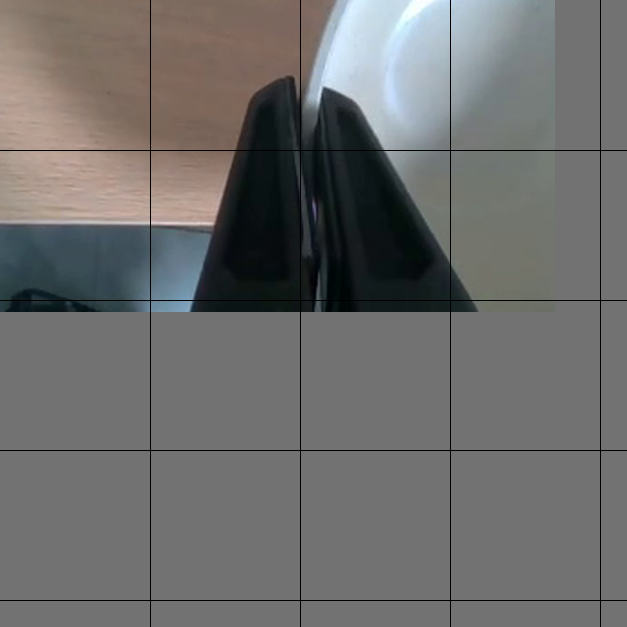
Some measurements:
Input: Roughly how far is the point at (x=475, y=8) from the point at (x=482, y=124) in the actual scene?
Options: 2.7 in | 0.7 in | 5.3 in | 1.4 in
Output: 1.4 in
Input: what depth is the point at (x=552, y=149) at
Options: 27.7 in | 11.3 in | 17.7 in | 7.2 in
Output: 7.2 in
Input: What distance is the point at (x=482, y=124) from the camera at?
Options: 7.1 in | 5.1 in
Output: 7.1 in
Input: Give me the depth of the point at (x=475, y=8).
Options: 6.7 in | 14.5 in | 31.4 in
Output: 6.7 in
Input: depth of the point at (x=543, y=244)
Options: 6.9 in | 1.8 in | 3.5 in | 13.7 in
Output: 6.9 in
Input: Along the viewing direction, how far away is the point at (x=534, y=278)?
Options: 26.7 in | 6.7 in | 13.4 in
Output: 6.7 in
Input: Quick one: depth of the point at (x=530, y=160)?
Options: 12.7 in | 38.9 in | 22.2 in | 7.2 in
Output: 7.2 in
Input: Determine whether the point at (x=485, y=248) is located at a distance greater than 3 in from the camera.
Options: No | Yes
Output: Yes
